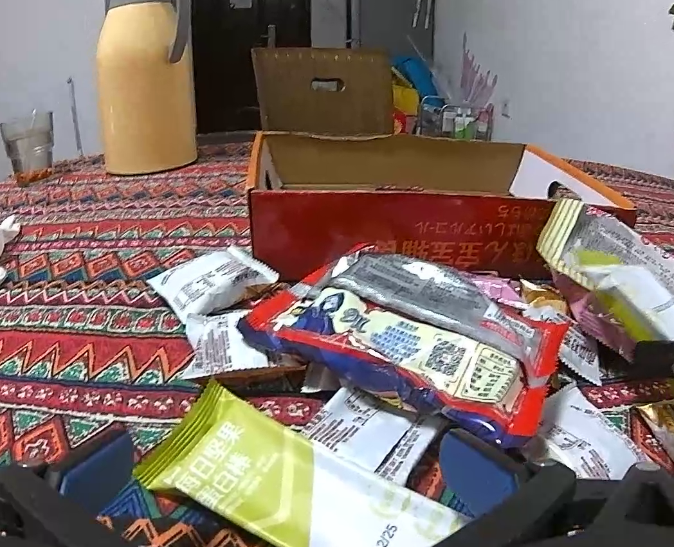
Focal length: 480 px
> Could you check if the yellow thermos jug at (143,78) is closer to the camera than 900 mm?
yes
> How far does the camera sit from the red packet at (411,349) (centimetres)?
Its depth is about 21.3 cm.
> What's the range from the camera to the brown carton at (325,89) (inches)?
49.3 in, roughly.
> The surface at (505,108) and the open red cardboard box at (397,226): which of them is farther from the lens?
The surface at (505,108), by depth.
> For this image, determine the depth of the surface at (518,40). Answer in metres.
Estimated at 1.768 m.
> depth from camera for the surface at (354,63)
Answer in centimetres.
The surface at (354,63) sits about 127.6 cm away.
